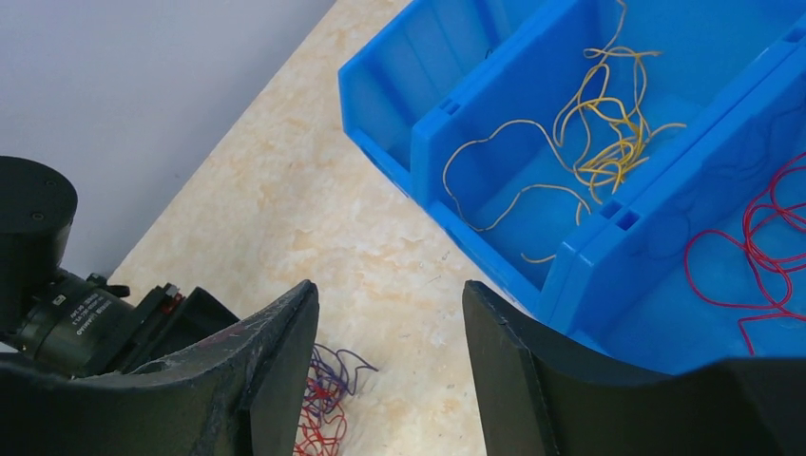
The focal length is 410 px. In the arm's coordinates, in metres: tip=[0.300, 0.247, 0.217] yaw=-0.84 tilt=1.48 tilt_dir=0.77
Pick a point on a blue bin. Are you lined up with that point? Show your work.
Blue bin: at (726, 40)
Going straight down, the gripper lands at: (518, 399)
Gap right in the picture ≈ 0.192 m
Gap up in the picture ≈ 0.193 m
Picture right, in the arm's axes = (cos(yaw), sin(yaw)) = (cos(-0.84), sin(-0.84)) = (0.667, -0.745)
Picture up, in the arm's axes = (-sin(yaw), cos(yaw)) = (0.745, 0.667)
Move = gap right · picture right + gap up · picture up = 0.192 · (0.667, -0.745) + 0.193 · (0.745, 0.667) = (0.272, -0.014) m
Target = tip + move = (0.300, 0.247) + (0.272, -0.014) = (0.572, 0.233) m
Length of the move = √(0.272² + (-0.014)²) = 0.272 m
Lined up (within 0.02 m)? 0.272 ≥ 0.02, so no
